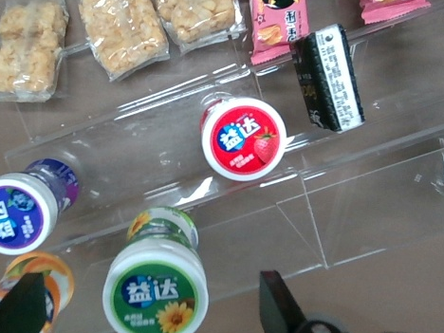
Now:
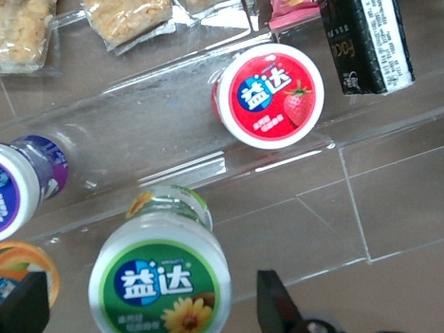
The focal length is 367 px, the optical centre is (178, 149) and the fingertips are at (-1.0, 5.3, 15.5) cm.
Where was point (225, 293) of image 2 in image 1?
[202, 299]
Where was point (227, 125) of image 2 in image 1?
[209, 162]
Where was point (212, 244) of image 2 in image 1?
[193, 262]
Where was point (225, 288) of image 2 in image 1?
[202, 295]
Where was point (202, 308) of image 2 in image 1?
[185, 309]
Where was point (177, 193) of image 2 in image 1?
[169, 214]
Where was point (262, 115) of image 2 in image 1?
[237, 154]
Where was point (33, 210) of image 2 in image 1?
[53, 226]
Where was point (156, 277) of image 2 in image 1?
[152, 287]
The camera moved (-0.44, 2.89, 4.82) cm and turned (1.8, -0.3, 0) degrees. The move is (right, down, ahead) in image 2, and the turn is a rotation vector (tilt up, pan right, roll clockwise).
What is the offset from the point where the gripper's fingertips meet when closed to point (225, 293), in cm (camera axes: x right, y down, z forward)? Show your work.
Match in image 1: (202, 299)
Lens distortion: small
Without the rotation = (202, 299) rotated by (-1.8, 0.3, 0) degrees = (204, 313)
Disparity in x = 204 − 225 = -21 px
Pixels from centre = 204 − 178 = 26 px
Depth = (focal length × move right − pixels from centre × move ahead) / disparity = (367 × (-0.44) − 26 × 4.82) / (-21) = (-161.48 − 125.32) / (-21) = -286.8 / (-21) = 13.7 cm
Right of the camera = (x − centre x) × depth / focal length = (225 − 178) × 13.7 / 367 = 1.8 cm
Down from the camera = (y − centre y) × depth / focal length = (293 − 149) × 13.7 / 367 = 5.4 cm
From the fingertips = (right, down, depth) − fingertips = (1.8, 5.4, 13.7) − (-1.0, 5.3, 15.5) = (2.8, 0.1, -1.8) cm
Is that point where the fingertips would close? maybe
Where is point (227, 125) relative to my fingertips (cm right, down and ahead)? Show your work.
Match in image 1: (209, 162)
Lens distortion: small
Without the rotation = (209, 162) rotated by (-1.8, 0.3, 0) degrees = (211, 174)
Disparity in y = 174 − 125 = 49 px
Pixels from centre = 174 − 149 = 25 px
Depth = (focal length × move down − pixels from centre × move ahead) / disparity = (367 × 2.89 − 25 × 4.82) / 49 = (1060.63 − 120.5) / 49 = 940.13 / 49 = 19.2 cm
Right of the camera = (x − centre x) × depth / focal length = (227 − 178) × 19.2 / 367 = 2.6 cm
Down from the camera = (y − centre y) × depth / focal length = (125 − 149) × 19.2 / 367 = -1.3 cm
From the fingertips = (right, down, depth) − fingertips = (2.6, -1.3, 19.2) − (-1.0, 5.3, 15.5) = (3.6, -6.6, 3.7) cm
Is that point where the fingertips would close? no
